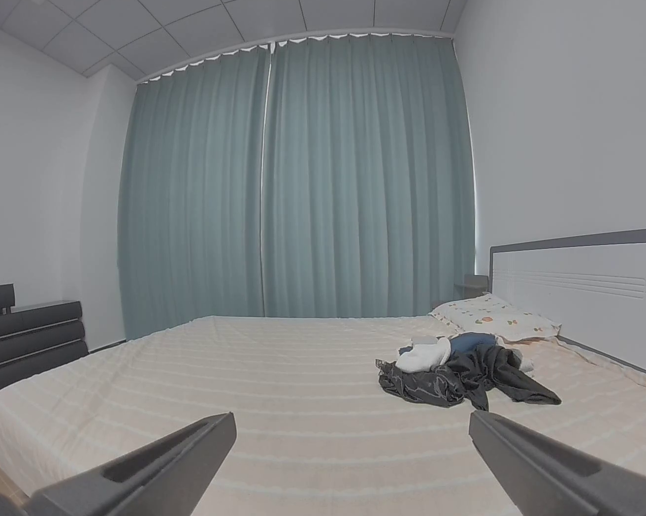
Query: Okay, point (401, 337) versus point (412, 105): which one's closer to the camera?
[A] point (401, 337)
[B] point (412, 105)
Result: A
Query: Okay, point (556, 174) versus point (208, 159): which one's closer to the camera?
[A] point (556, 174)
[B] point (208, 159)
Result: A
Query: In this image, is point (292, 288) over 1 metre away from the camera?
[A] Yes
[B] No
Result: A
Query: Estimate the distance that separates point (401, 337) and point (152, 163).
[A] 2.71 metres
[B] 1.47 metres
Result: A
Query: Say the depth of point (152, 163).
[A] 4.45 metres
[B] 2.27 metres
Result: B
Query: Let me know the depth of point (342, 87).
[A] 3.77 metres
[B] 2.01 metres
Result: B
Query: What's the length of the vector from point (342, 87) to point (412, 105)?
[A] 0.61 metres
[B] 0.29 metres
Result: A
